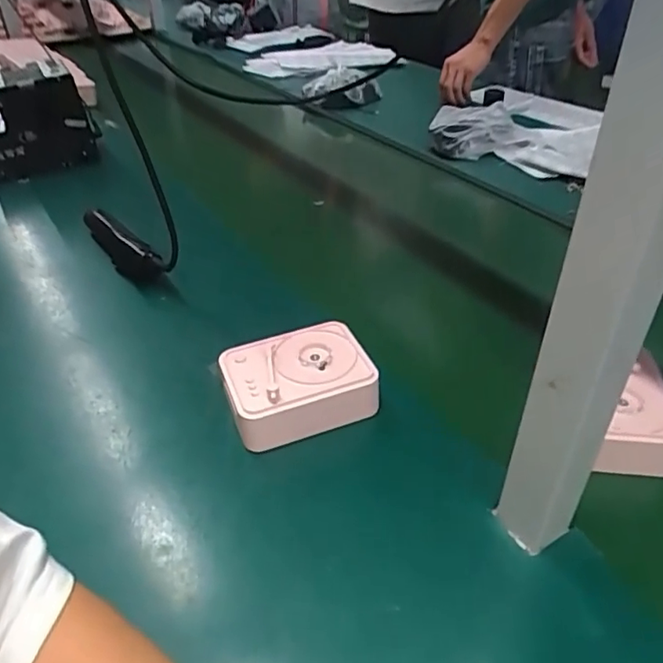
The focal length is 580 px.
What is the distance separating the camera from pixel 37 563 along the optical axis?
33.2 cm

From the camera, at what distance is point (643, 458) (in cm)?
46.9

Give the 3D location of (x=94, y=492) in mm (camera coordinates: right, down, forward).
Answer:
(-510, 346, 1252)

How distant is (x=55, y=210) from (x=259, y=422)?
0.565 m

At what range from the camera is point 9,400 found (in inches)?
49.37

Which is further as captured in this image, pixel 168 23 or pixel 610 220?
pixel 168 23

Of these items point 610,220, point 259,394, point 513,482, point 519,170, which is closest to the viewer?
point 610,220

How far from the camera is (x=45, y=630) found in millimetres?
304

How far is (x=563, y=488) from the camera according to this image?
15.16 inches

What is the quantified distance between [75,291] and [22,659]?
742mm

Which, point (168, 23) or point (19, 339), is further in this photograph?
point (168, 23)

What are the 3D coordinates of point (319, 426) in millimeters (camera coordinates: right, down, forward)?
(-10, 81, 492)

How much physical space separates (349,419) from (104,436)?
34.68 inches

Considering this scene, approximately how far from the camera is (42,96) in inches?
35.82

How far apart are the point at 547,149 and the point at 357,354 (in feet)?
2.174

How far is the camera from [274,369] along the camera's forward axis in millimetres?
505

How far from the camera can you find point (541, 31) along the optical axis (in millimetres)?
1249

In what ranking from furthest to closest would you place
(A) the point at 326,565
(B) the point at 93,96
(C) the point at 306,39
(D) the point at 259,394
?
(C) the point at 306,39
(B) the point at 93,96
(A) the point at 326,565
(D) the point at 259,394

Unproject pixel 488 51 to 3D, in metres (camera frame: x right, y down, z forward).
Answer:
(0.349, -0.622, 1.292)

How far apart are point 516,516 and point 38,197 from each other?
2.590ft

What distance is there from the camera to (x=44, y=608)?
311 millimetres

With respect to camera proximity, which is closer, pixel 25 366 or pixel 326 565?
pixel 326 565

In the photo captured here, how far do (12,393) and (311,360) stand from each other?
0.990 meters
